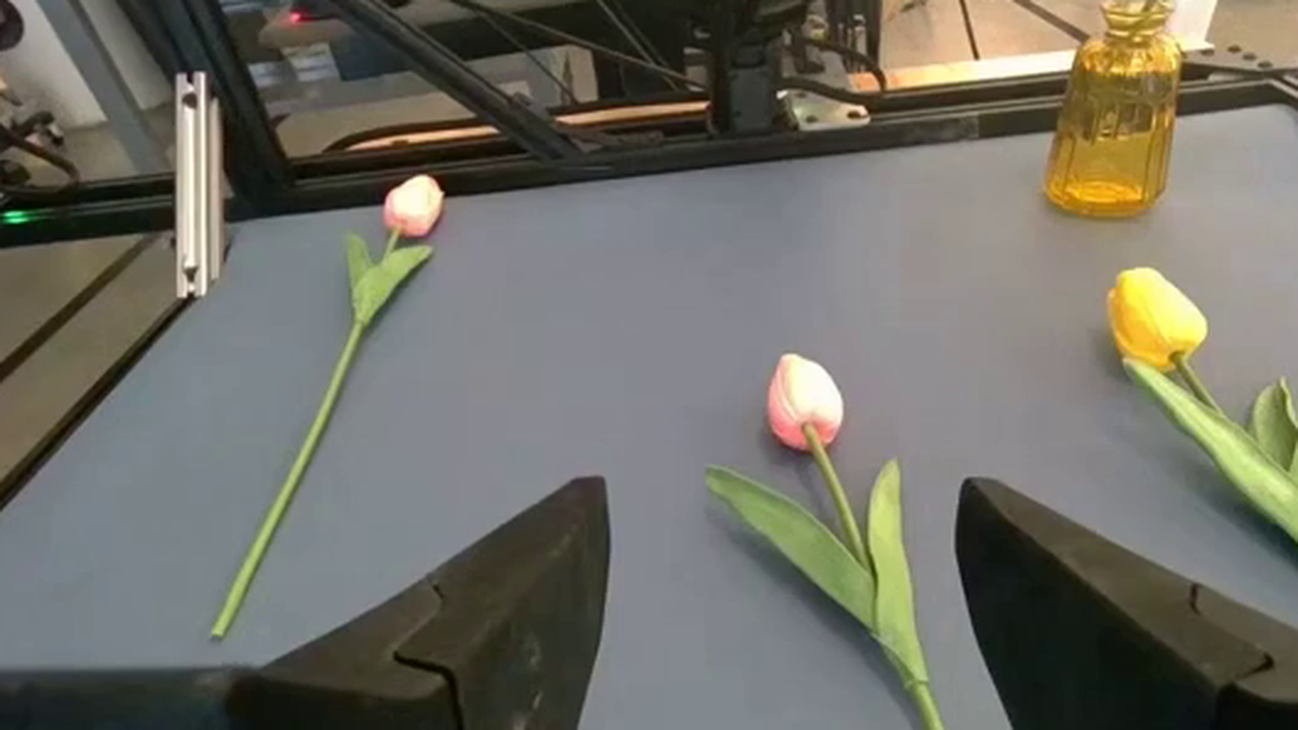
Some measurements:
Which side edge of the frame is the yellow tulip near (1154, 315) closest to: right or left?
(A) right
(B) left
A
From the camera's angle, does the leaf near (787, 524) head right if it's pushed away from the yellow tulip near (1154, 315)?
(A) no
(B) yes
A
